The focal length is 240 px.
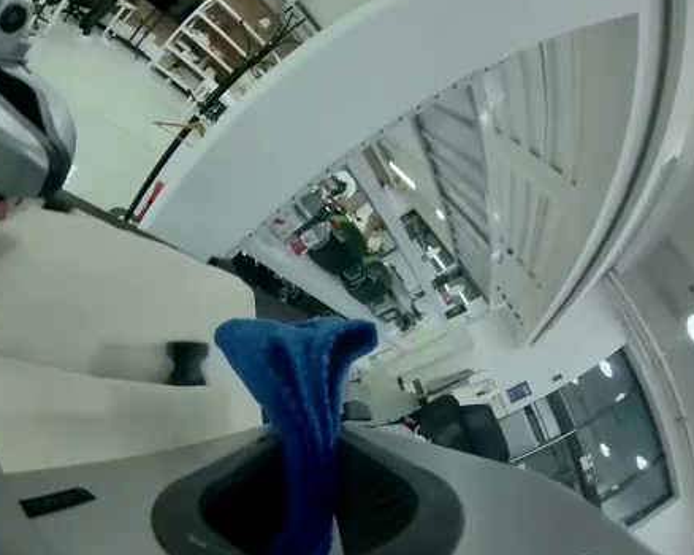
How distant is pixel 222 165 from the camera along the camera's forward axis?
1.458ft

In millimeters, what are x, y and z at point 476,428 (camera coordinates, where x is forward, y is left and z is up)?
(954, -640, -697)

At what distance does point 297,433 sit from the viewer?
3.02 inches

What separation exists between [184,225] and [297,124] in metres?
0.35

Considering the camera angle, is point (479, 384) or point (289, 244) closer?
point (289, 244)

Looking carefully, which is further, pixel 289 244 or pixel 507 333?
pixel 507 333

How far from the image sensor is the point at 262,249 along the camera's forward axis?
77.8 cm

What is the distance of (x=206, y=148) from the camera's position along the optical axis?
0.41m

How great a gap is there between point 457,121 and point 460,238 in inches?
45.90

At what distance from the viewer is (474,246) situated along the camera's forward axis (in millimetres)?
1595

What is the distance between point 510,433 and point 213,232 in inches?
231.13

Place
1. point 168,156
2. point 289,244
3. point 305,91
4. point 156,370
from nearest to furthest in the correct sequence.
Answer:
point 156,370 → point 305,91 → point 289,244 → point 168,156

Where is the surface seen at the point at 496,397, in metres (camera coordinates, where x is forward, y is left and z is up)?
(4.071, -3.045, -2.268)

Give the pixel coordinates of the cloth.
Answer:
(298, 375)

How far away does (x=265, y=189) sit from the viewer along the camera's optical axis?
526 millimetres

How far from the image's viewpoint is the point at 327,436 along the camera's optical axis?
0.08 m

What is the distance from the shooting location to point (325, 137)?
1.586 feet

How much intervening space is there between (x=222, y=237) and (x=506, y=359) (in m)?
5.52
